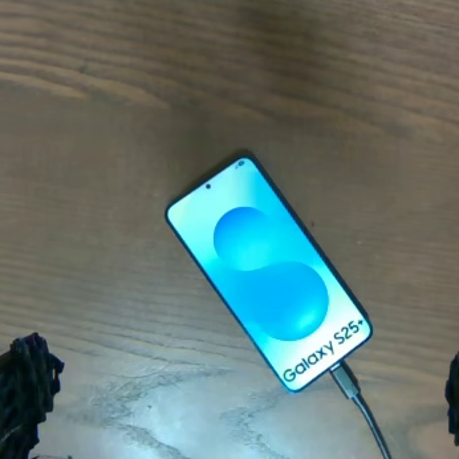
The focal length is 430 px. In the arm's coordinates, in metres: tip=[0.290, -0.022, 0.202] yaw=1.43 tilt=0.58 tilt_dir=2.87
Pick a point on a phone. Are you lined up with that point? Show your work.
Phone: pixel (268, 293)
Going straight down, the gripper lands at: (224, 305)
Gap right in the picture ≈ 0.030 m
Gap up in the picture ≈ 0.008 m
Picture right, in the arm's axes = (cos(yaw), sin(yaw)) = (cos(1.43), sin(1.43)) = (0.140, 0.990)
Picture up, in the arm's axes = (-sin(yaw), cos(yaw)) = (-0.990, 0.140)
Move = gap right · picture right + gap up · picture up = 0.030 · (0.140, 0.990) + 0.008 · (-0.990, 0.140) = (-0.004, 0.031) m
Target = tip + move = (0.290, -0.022) + (-0.004, 0.031) = (0.286, 0.009) m
Length of the move = √((-0.004)² + 0.031²) = 0.031 m
Lined up (within 0.02 m)? 0.031 ≥ 0.02, so no
